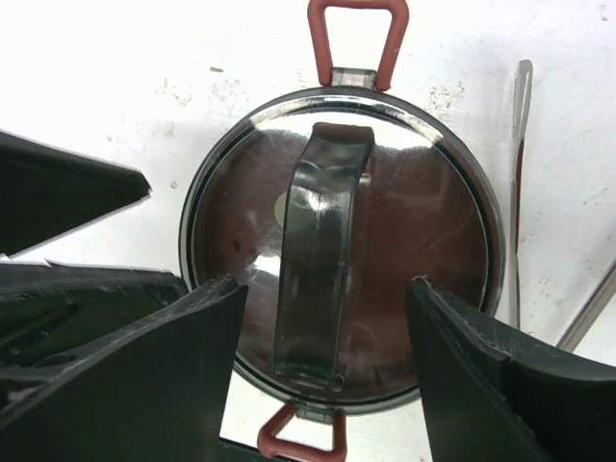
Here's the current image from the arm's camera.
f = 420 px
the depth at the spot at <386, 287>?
Approx. 17.6 centimetres

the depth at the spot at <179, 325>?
Approx. 9.5 centimetres

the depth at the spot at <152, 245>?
Approx. 40.7 centimetres

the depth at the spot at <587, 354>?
Approx. 32.7 centimetres

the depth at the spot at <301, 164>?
Approx. 14.5 centimetres

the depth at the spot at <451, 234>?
Approx. 16.6 centimetres

